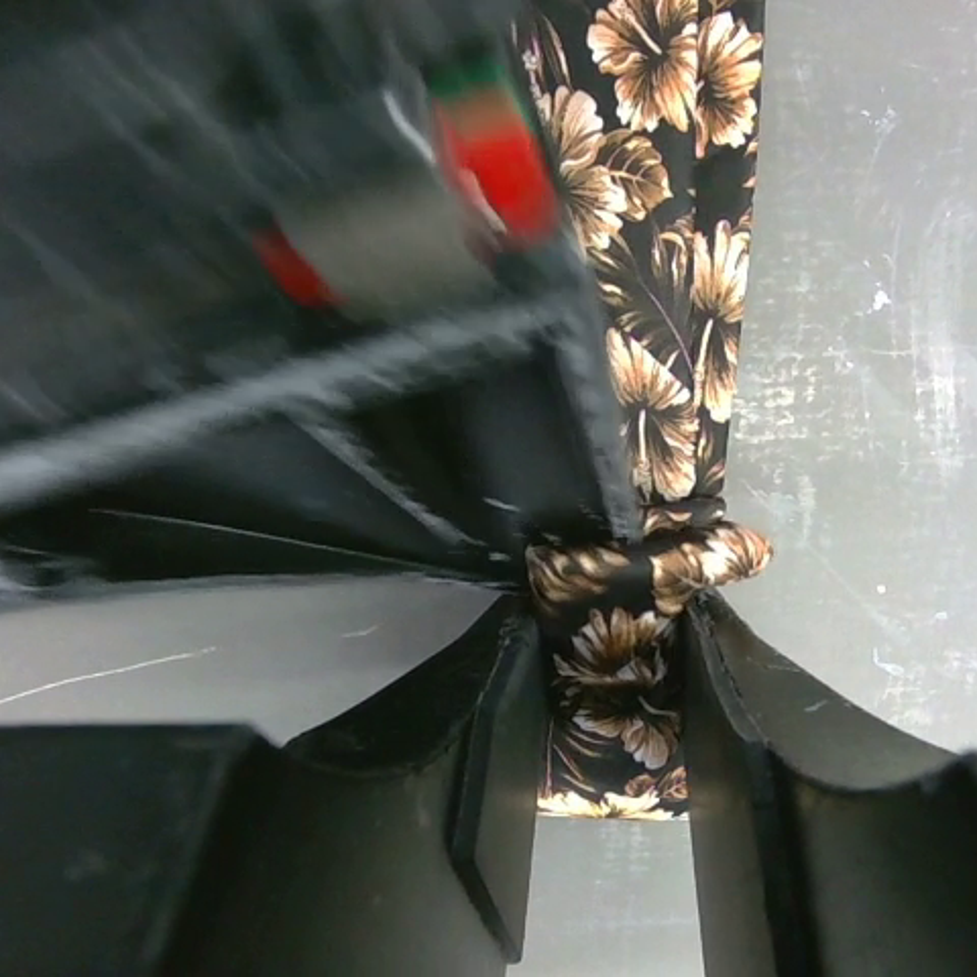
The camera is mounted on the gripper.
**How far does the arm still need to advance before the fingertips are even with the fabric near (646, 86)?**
Only counting the approach direction, the fabric near (646, 86) is forward of the fingertip plane by 5.1 cm.

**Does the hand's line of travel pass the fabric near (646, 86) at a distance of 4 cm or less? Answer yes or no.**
no

